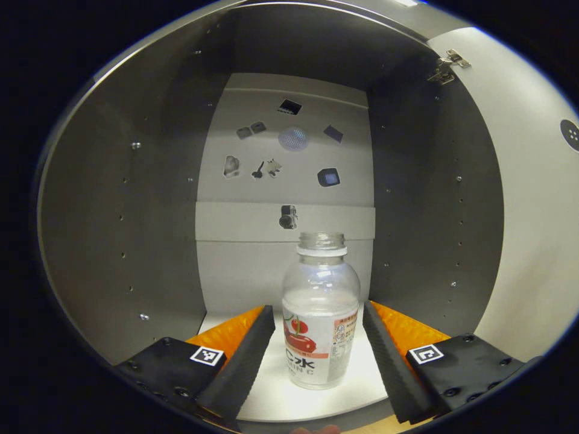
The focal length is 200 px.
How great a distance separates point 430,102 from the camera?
7.66 inches

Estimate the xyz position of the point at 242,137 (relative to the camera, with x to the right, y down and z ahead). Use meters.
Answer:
(-0.096, -0.174, 0.341)

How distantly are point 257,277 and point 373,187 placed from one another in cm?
30.4

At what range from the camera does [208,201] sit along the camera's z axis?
320 millimetres

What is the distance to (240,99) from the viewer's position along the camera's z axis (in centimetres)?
34.5

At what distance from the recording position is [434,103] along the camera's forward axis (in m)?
0.186

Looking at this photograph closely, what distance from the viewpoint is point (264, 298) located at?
1.045 ft

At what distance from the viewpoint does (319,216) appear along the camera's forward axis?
33.8 centimetres

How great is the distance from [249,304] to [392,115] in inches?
19.78

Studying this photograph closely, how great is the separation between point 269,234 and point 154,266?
0.633ft

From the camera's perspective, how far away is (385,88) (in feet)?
1.016

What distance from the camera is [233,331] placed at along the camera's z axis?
0.103 meters

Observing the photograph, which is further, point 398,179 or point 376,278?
point 376,278

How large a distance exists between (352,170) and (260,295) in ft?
1.085

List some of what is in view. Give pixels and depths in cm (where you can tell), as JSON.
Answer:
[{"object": "bottle", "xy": [320, 313], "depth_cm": 11.8}, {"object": "cabinet shelf", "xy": [288, 398]}]

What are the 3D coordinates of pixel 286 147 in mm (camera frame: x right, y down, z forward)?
(-10, -154, 354)

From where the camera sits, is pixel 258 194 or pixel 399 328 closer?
pixel 399 328
